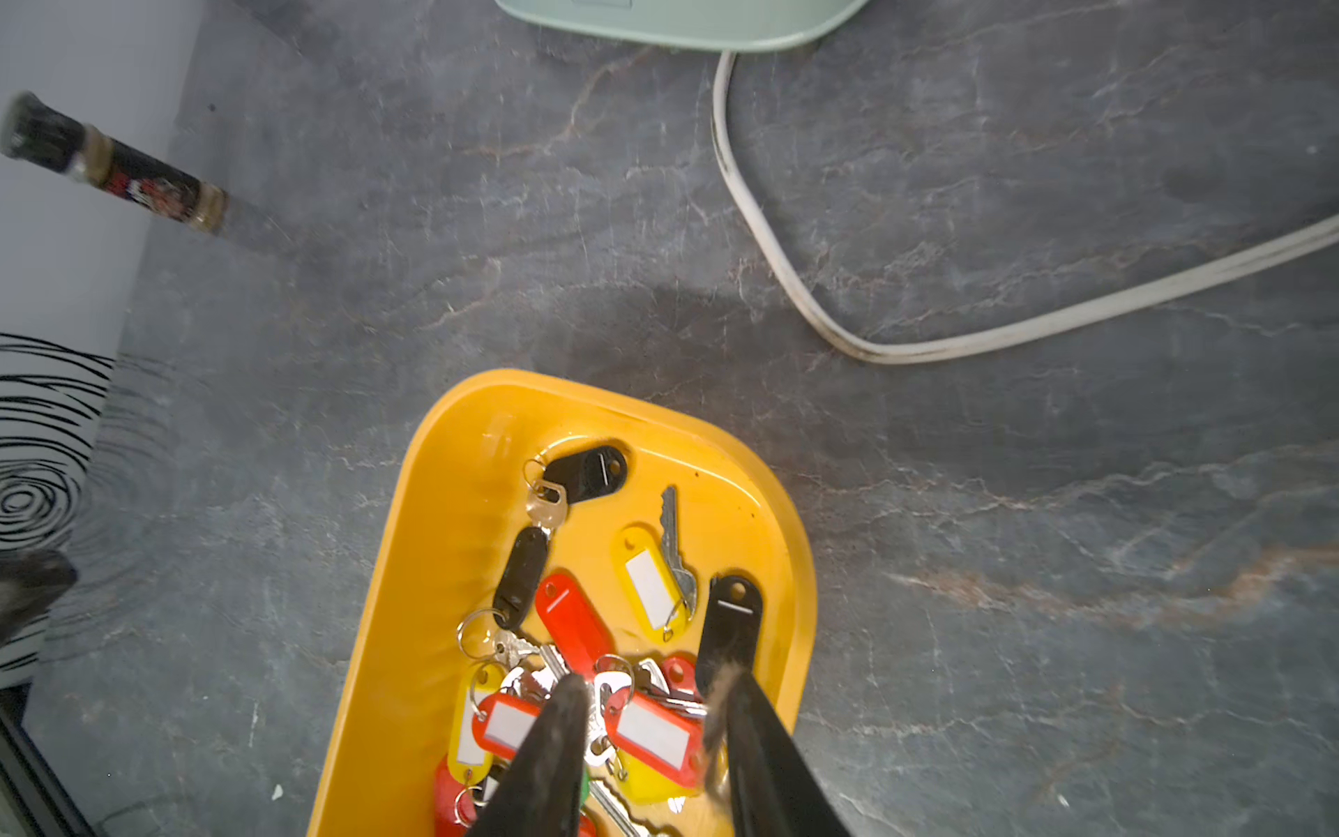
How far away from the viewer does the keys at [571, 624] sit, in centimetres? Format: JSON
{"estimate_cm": 21.9}
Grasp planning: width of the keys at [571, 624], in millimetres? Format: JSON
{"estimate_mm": 24}
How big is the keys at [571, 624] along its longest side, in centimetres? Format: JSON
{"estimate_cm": 4.2}
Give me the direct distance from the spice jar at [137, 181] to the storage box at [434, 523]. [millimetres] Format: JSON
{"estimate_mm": 386}
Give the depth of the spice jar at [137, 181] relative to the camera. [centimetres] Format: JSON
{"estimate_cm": 35.0}
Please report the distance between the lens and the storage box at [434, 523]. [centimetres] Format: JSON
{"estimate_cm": 20.5}
